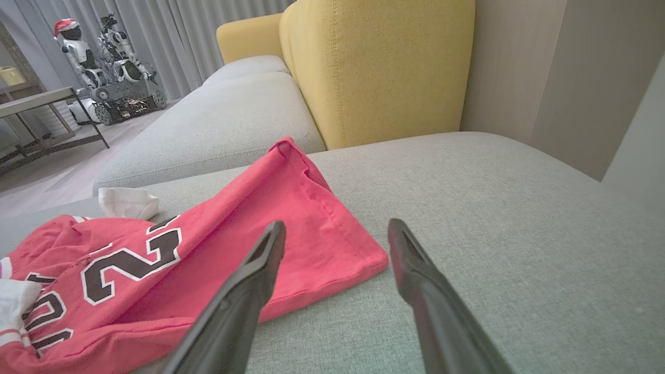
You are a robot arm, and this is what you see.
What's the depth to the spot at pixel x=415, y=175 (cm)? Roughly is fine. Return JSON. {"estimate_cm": 32}
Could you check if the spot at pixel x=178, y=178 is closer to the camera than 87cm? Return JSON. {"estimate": true}
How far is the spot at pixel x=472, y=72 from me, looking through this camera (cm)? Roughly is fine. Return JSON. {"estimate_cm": 53}
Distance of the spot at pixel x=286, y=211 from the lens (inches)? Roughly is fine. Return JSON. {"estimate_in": 9}
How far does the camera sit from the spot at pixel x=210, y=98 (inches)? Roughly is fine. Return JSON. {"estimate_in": 37}
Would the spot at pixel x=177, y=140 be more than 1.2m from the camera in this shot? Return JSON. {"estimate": false}
